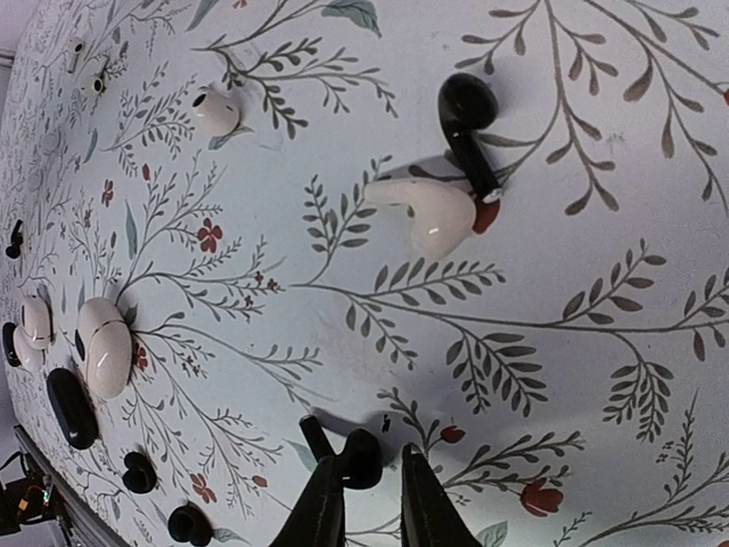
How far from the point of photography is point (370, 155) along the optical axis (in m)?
0.107

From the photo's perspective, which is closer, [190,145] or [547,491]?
[547,491]

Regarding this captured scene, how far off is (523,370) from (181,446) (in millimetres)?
162

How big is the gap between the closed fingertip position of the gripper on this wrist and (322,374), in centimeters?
3.6

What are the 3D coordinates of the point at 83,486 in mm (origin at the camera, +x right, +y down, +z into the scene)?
(-279, 212, 272)

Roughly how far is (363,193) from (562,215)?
0.054 m

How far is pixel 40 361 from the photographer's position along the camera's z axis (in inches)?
11.07

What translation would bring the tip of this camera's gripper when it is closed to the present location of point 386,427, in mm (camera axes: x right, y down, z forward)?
(5, -6, 15)

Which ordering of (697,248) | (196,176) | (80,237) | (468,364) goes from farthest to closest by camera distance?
(80,237), (196,176), (468,364), (697,248)

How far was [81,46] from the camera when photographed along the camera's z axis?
0.223 metres

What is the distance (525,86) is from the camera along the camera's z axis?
0.085 metres

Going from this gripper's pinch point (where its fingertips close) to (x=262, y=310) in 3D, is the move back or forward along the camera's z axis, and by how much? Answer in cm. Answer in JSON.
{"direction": "forward", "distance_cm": 3.6}

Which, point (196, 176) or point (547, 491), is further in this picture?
point (196, 176)

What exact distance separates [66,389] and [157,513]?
11.3cm

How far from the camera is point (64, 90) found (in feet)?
0.797

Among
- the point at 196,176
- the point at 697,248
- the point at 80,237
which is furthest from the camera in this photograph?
the point at 80,237

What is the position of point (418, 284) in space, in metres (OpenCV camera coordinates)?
(0.014, 0.004, 0.102)

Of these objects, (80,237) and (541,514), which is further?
(80,237)

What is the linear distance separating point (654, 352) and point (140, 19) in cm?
28.7

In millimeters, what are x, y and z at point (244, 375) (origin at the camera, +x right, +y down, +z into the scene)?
(-45, 39, 136)

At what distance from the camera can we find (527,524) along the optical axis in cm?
8.8

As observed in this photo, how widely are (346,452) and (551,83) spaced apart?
11.4 cm

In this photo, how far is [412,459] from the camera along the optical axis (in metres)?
0.084

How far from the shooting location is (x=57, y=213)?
0.788ft

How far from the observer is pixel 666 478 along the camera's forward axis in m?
0.070

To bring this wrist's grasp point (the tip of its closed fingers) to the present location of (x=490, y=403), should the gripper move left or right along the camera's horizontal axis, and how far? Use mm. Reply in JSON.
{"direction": "right", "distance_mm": 31}
